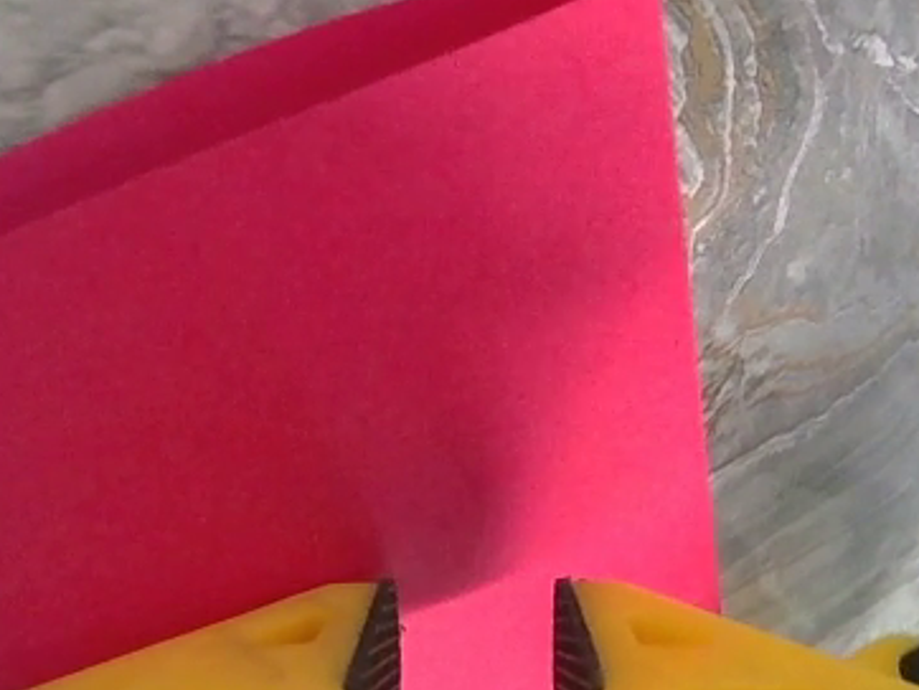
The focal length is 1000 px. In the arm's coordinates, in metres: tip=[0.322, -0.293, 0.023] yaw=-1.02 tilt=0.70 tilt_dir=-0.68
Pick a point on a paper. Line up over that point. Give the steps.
Paper: at (328, 310)
Going straight down, the gripper lands at: (424, 597)
Offset right in the image ≈ -0.011 m
Offset up in the image ≈ 0.033 m
Image right, in the arm's axes = (cos(yaw), sin(yaw)) = (cos(-1.02), sin(-1.02)) = (0.523, -0.852)
Image up, in the arm's axes = (-sin(yaw), cos(yaw)) = (0.852, 0.523)
Move = offset right × image right + offset up × image up = -0.011 × (0.523, -0.852) + 0.033 × (0.852, 0.523) = (0.022, 0.027) m
Target = tip + move = (0.322, -0.293) + (0.022, 0.027) = (0.344, -0.266) m
Distance to move = √(0.022² + 0.027²) = 0.035 m
Lined up before moving (within 0.02 m)? 0.035 ≥ 0.02, so no
